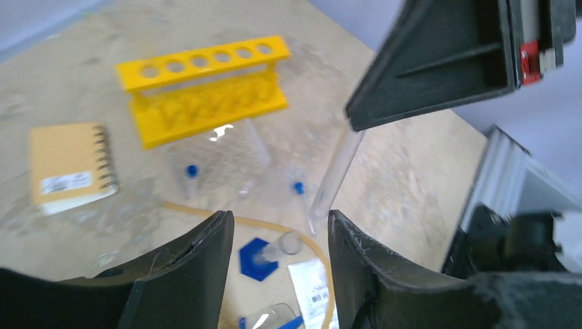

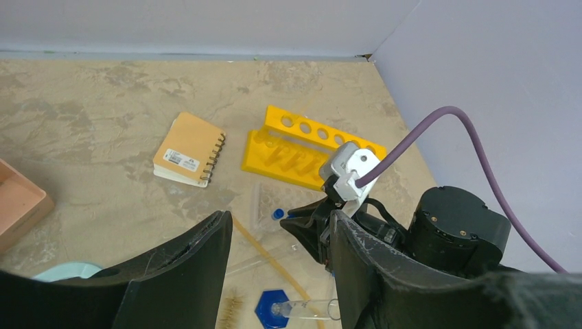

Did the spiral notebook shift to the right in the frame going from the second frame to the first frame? no
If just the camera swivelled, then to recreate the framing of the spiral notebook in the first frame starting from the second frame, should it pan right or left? right
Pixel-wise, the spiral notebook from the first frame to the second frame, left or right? right
